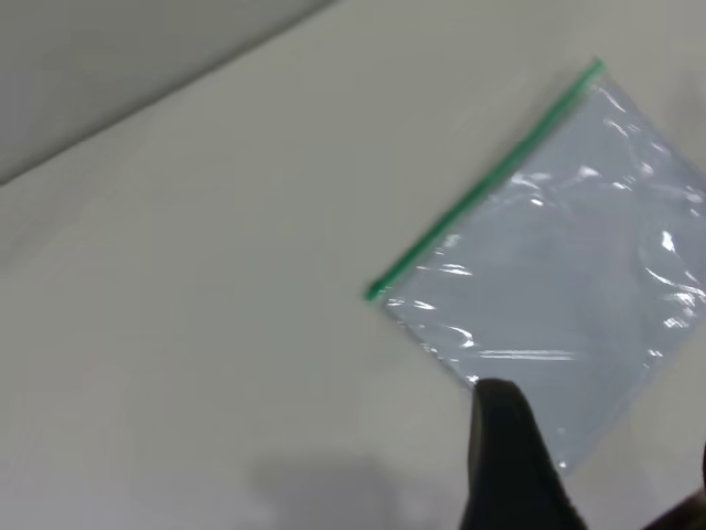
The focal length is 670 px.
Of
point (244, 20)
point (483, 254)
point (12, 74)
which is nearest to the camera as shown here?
point (12, 74)

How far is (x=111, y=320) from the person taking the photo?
56.1 centimetres

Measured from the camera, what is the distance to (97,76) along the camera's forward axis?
48.2cm

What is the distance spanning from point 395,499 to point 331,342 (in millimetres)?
152

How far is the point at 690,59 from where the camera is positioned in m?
0.640

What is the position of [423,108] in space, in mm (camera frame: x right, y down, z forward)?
(55, -145, 596)

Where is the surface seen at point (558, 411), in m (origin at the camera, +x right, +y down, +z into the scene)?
(0.180, 0.126, 0.618)

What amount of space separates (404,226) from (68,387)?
30.8 centimetres

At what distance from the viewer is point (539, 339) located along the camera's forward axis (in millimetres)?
632

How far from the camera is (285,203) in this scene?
1.905ft

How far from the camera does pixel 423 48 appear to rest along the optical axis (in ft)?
1.967

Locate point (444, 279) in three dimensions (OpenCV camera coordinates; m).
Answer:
(0.079, 0.006, 0.635)

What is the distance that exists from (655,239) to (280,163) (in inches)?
14.21

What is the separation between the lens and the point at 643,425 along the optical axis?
61.7cm

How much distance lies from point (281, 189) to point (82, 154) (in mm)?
168

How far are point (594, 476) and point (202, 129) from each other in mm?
459

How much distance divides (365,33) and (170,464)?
40.2 cm

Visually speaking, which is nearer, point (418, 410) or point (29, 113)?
point (29, 113)

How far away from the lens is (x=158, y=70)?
0.518 m

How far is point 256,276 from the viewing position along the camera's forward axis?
57.2 cm

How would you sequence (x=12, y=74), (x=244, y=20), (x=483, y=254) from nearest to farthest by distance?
1. (x=12, y=74)
2. (x=244, y=20)
3. (x=483, y=254)

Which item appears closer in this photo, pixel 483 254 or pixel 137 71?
pixel 137 71

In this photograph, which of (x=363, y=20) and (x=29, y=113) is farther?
(x=363, y=20)
